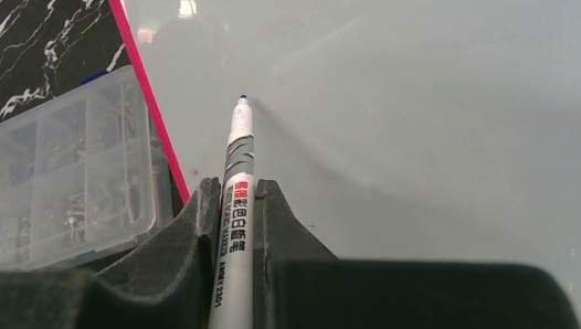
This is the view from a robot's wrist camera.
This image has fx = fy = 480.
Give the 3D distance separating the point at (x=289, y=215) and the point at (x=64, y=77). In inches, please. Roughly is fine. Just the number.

17

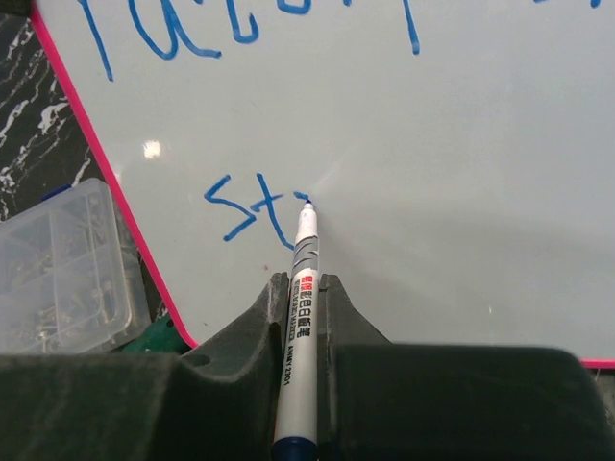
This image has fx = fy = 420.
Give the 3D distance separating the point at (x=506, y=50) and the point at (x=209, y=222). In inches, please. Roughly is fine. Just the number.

6

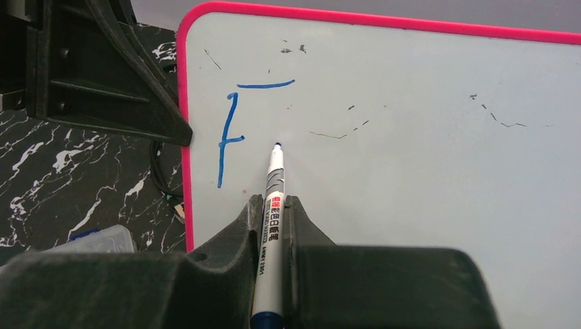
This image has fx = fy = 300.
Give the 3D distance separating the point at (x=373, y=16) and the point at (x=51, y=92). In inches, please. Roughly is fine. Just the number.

7

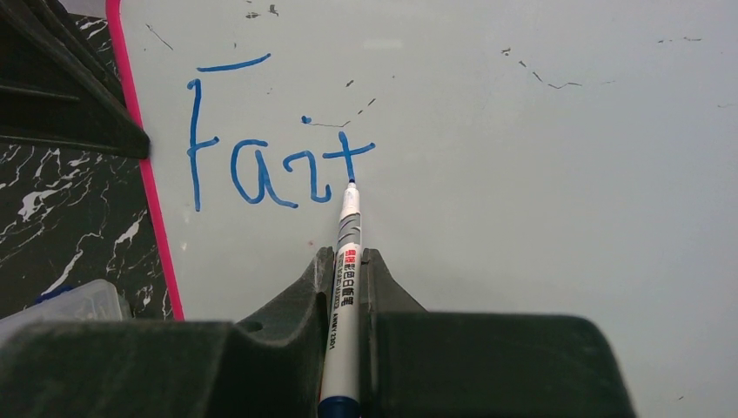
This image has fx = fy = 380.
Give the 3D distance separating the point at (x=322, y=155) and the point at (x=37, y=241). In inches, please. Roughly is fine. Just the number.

15

